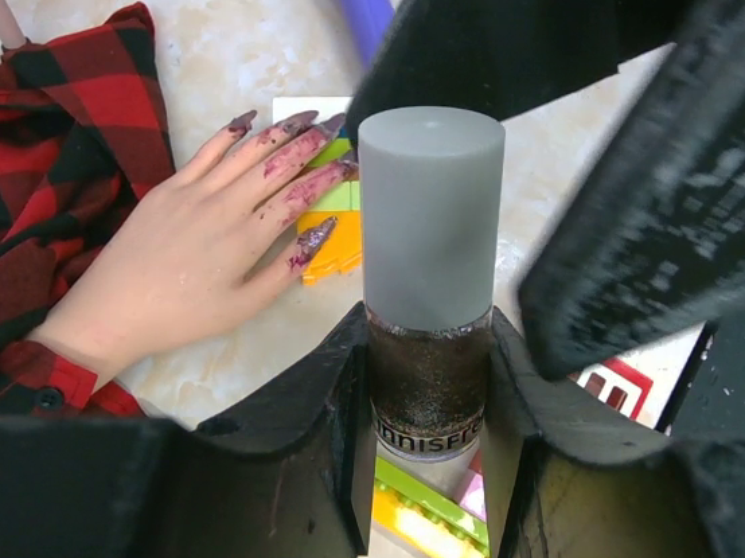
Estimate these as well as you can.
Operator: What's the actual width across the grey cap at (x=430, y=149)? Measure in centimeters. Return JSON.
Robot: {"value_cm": 2.1}
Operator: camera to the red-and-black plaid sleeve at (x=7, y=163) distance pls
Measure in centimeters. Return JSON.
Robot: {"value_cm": 30.9}
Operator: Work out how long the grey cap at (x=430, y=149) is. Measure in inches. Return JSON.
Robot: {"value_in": 1.4}
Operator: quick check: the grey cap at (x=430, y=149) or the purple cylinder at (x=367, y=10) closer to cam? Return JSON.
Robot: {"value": "grey cap"}
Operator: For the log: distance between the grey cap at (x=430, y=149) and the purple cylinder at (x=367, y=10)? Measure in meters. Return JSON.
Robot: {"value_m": 0.340}
